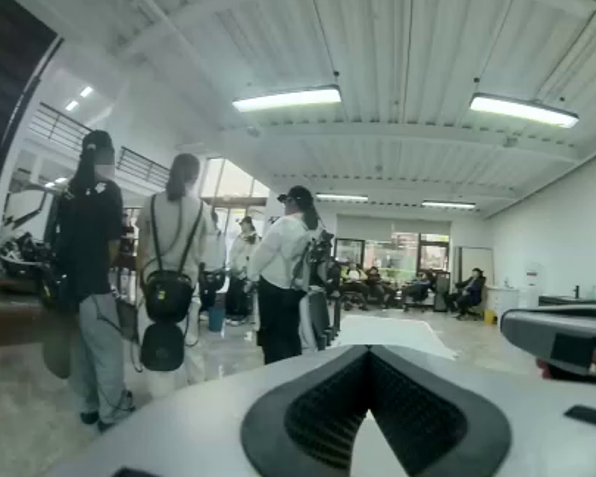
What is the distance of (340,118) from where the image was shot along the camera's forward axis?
2.81 metres

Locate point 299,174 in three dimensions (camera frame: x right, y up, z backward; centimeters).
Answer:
(-0.1, 148.7, -517.2)

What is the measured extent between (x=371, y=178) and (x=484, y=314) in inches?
158.26

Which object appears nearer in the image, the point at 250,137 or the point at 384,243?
the point at 250,137

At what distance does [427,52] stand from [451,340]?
149.01 inches

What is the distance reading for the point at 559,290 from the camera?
1.93 metres

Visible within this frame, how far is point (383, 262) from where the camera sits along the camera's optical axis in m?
5.01

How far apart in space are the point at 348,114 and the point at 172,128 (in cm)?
320.0

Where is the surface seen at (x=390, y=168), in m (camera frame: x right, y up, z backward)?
(1.745, 1.384, -3.942)

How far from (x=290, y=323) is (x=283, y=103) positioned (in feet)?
7.06

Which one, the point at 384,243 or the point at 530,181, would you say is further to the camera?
the point at 384,243

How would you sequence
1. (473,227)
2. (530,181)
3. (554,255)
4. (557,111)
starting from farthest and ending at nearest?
(473,227) > (530,181) > (554,255) > (557,111)

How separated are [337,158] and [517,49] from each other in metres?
3.25

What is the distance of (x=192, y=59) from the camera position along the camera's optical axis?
2159 millimetres

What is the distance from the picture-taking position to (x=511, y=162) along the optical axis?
2476mm

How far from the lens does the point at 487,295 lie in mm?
3767

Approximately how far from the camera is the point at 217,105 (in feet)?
9.90

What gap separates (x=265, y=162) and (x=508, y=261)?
19.613 feet

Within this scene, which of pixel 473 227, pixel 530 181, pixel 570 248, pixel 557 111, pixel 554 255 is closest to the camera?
pixel 557 111

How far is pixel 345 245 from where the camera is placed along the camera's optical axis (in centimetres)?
538.8

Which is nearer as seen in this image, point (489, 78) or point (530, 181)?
point (489, 78)

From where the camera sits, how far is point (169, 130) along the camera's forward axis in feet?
12.83

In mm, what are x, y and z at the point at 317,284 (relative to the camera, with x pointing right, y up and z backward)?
(132, -340, -1625)
